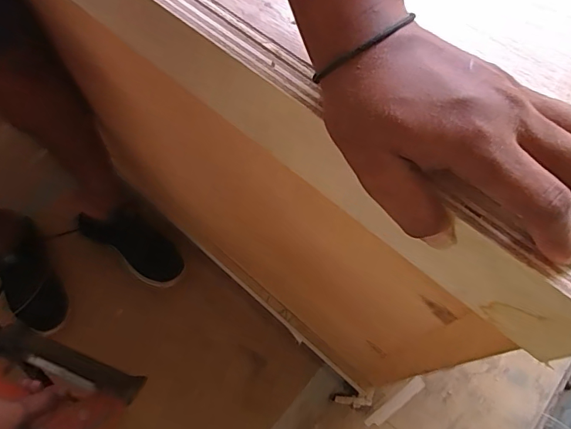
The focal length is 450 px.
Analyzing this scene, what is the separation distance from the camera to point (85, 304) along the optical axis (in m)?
0.878

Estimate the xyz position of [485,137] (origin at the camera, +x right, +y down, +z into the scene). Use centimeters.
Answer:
(8.2, -3.2, 18.5)

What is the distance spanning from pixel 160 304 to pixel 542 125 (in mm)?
825

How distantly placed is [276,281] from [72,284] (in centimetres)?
43.4

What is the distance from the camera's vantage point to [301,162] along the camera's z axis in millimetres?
297

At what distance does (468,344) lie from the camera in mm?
361

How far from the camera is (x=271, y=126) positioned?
0.959ft

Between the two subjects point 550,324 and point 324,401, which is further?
point 324,401

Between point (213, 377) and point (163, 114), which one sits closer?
point (163, 114)

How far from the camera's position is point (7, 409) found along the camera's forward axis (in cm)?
44.0

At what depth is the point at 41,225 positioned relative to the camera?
2.940 ft

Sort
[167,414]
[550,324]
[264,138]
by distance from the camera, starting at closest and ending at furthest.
1. [550,324]
2. [264,138]
3. [167,414]

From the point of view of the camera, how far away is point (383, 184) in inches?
8.22

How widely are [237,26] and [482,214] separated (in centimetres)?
17.6

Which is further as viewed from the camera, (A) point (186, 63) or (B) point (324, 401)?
(B) point (324, 401)

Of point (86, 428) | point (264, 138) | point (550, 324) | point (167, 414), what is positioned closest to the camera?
point (550, 324)

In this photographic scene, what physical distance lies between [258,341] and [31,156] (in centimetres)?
63.0

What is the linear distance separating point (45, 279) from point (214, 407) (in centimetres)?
41.5

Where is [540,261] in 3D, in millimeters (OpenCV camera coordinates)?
(120, 22, 211)

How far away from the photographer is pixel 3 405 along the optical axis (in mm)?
443

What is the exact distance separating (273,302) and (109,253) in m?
0.360

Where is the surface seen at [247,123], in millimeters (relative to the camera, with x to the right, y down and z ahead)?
(-27, -63, 311)

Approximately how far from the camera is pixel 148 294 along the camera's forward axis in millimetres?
905
